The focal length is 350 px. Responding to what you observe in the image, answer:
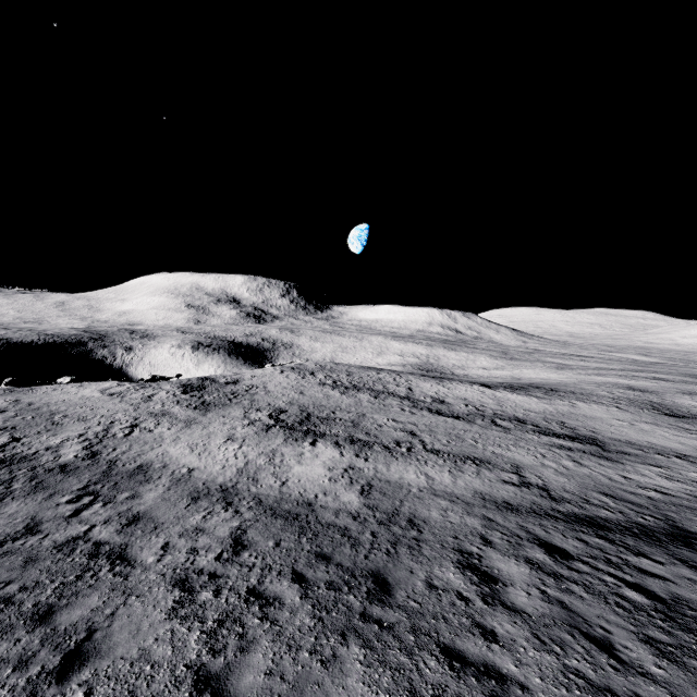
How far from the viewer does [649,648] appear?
253 inches

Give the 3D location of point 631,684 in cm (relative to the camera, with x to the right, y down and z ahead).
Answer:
(455, 540, 561)

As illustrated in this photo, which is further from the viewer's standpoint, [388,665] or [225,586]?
[225,586]

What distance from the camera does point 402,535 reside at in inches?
429

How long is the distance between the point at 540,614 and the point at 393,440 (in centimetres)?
1506

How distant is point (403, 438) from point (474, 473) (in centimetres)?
627

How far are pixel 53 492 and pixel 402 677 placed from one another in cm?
1394

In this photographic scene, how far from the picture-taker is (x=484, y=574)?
876 cm

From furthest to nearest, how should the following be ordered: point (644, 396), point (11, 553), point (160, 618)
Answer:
point (644, 396) > point (11, 553) > point (160, 618)

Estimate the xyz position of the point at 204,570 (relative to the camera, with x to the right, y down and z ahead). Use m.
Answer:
(-3.52, 5.40, 8.49)

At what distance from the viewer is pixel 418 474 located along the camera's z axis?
16.9 metres

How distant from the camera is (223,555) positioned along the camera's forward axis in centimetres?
916

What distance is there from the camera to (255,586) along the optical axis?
782 cm

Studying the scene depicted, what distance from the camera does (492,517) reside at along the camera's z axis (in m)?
12.5

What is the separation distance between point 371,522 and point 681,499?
46.5 ft

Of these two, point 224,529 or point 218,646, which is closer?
point 218,646

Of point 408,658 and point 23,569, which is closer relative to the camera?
point 408,658

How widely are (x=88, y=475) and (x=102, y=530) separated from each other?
18.4 feet

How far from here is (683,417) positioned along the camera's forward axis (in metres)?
37.0

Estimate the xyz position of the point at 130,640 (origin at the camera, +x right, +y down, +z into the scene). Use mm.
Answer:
(-3874, 5188, 6184)

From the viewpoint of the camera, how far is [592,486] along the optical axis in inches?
640

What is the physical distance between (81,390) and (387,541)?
34177 mm

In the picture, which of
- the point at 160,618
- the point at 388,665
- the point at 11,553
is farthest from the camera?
the point at 11,553
